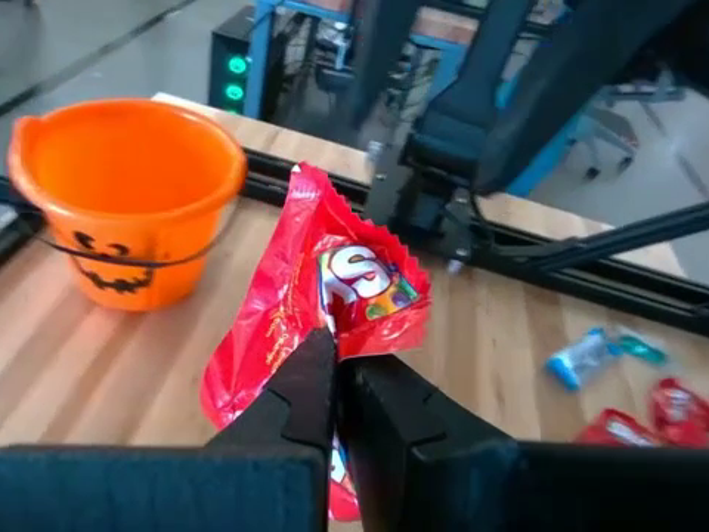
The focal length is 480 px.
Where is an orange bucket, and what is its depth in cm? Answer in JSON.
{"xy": [130, 167], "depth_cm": 44.4}
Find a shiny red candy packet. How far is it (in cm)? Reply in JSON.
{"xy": [340, 280], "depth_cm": 10.7}
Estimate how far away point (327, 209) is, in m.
0.122
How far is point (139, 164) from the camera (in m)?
0.445
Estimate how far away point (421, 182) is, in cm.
51.3
